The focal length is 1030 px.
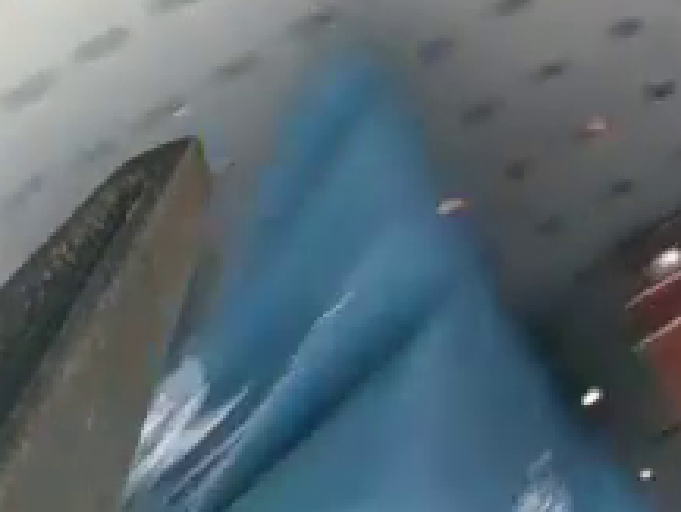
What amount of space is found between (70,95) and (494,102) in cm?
11.7

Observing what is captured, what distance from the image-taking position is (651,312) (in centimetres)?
29.8

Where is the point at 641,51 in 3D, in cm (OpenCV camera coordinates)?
(8.8, -6.0, 29.6)

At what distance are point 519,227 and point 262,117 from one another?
87 millimetres

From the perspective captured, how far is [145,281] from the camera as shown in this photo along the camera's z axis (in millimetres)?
102

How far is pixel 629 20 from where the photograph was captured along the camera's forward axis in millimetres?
292

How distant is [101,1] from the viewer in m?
0.283

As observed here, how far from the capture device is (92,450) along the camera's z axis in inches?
3.58

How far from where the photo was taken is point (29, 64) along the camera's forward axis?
292mm

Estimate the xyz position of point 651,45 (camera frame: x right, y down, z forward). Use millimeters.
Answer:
(91, -62, 295)

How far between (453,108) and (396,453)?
13.2cm

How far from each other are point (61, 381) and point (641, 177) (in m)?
0.263

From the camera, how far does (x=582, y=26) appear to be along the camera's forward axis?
290 mm

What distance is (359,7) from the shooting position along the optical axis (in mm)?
285

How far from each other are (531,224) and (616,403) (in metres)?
0.071

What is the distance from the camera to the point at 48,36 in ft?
0.945

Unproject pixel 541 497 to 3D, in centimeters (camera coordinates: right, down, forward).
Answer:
(5.2, 6.3, 26.7)

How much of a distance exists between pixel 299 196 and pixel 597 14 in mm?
110
